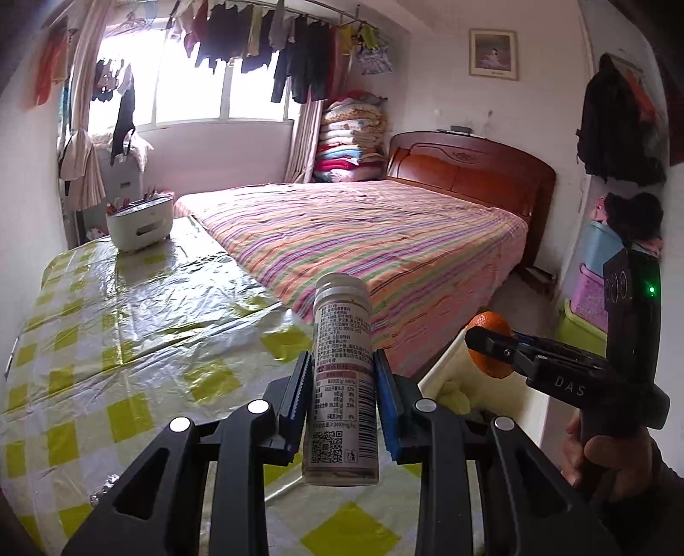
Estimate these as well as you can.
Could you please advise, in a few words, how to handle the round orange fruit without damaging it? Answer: Grip gently, without squeezing.
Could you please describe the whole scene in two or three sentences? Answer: This is a bedroom with a large wooden-headboard bed, a stack of folded bedding in the corner, and clothes hanging by a bright window. In the foreground, a black gripper holds a printed cylindrical container over a table with a shiny checked cover. On the right, a hand holds a second gripper that has an orange fruit at its tip.
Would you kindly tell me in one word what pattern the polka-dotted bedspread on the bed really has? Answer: Stripes
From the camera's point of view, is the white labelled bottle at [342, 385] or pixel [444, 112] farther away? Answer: Pixel [444, 112].
